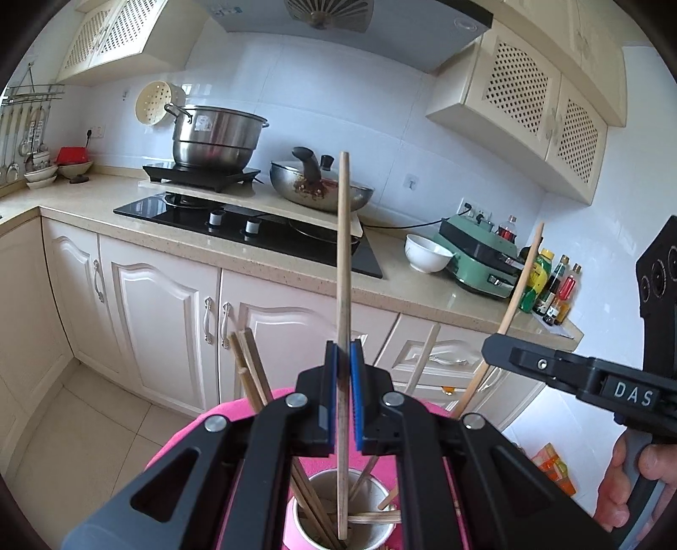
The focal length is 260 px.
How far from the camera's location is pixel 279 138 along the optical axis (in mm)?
900

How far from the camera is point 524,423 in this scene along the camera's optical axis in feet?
2.688

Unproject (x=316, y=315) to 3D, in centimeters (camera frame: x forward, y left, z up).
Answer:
(57.9, 5.4, -7.2)

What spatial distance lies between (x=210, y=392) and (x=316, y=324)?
0.461 meters

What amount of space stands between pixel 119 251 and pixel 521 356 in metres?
0.762

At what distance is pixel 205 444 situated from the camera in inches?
2.17

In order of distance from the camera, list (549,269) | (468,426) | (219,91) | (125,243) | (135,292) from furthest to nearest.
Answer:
(219,91) > (549,269) > (135,292) > (125,243) > (468,426)

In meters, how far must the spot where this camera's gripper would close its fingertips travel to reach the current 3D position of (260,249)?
0.475

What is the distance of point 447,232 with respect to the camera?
86.7 centimetres

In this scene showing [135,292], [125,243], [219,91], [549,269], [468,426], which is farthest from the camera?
[219,91]

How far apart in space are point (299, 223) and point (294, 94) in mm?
580

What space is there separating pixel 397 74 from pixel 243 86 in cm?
62.7

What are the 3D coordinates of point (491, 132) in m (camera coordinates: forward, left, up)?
(0.681, -0.525, 0.526)

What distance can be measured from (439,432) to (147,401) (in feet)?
3.948

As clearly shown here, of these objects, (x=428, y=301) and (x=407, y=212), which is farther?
(x=407, y=212)

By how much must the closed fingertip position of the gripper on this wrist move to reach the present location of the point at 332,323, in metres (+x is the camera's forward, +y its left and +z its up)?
(0.458, 0.019, -0.056)

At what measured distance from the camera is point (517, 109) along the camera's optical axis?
0.564m

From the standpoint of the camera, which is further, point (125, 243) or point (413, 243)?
point (413, 243)

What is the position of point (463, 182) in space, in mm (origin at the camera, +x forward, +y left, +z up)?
(990, -540, 445)

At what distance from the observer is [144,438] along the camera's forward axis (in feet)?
2.147

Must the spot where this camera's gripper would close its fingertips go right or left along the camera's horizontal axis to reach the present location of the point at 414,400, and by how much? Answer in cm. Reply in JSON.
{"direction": "right", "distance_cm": 2.5}

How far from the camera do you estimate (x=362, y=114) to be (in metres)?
0.867

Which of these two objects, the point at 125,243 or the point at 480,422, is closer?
the point at 480,422

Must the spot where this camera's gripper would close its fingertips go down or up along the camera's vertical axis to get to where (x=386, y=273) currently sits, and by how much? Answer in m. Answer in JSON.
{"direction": "up", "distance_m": 0.062}

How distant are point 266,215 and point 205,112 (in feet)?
1.168

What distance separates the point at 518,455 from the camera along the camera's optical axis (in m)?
0.047

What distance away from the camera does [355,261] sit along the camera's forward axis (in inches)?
25.72
